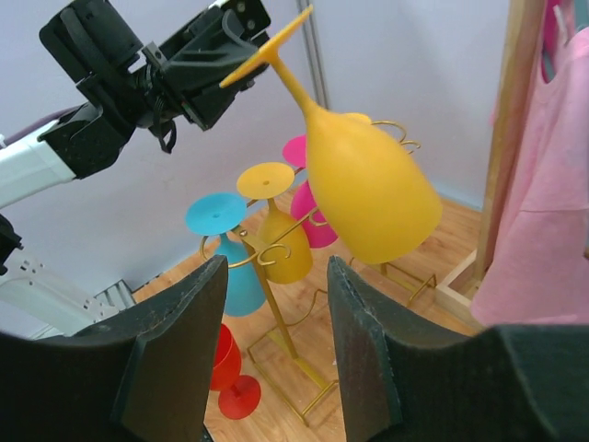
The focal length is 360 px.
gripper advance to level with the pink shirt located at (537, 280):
4.4 inches
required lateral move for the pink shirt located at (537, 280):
Right
